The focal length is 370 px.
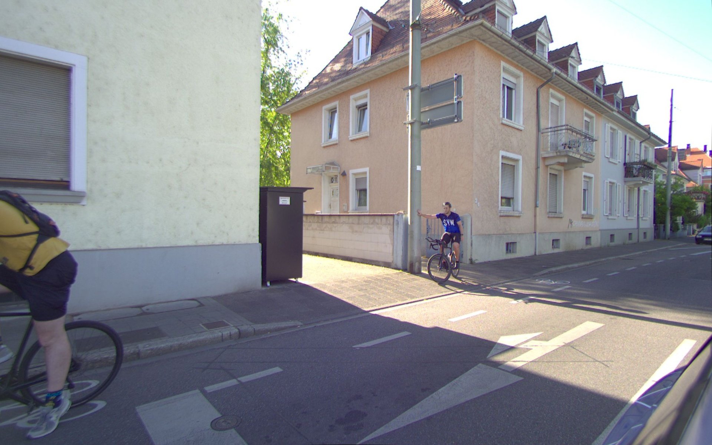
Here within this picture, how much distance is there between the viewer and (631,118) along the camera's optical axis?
22006mm

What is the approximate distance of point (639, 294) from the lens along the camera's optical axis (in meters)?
7.62

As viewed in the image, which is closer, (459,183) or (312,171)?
(459,183)

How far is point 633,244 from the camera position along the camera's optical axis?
70.6 feet

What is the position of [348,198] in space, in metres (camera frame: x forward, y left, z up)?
(17.06, 0.12, 0.89)

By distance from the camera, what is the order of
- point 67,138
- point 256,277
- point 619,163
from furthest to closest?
point 619,163 → point 256,277 → point 67,138

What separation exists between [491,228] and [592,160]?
419 inches

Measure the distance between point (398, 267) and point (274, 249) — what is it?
3.86m

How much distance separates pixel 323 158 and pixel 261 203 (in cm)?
1130

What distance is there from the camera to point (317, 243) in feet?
42.5

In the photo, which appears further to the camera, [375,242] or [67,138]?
[375,242]

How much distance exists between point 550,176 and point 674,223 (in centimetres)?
2594

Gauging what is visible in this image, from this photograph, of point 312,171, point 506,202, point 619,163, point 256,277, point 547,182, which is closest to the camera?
point 256,277

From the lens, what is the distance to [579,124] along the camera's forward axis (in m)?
18.0

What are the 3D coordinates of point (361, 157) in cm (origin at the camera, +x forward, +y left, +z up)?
(1638, -43, 261)

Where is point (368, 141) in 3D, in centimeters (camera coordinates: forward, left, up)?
(1601, -73, 321)

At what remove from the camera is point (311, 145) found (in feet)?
63.7

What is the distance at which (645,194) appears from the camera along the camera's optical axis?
26.1m

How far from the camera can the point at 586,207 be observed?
18810mm

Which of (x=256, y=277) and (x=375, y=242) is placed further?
(x=375, y=242)

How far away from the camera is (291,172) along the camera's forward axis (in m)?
21.0

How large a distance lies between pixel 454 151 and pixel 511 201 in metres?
3.64

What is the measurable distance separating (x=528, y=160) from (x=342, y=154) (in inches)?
315
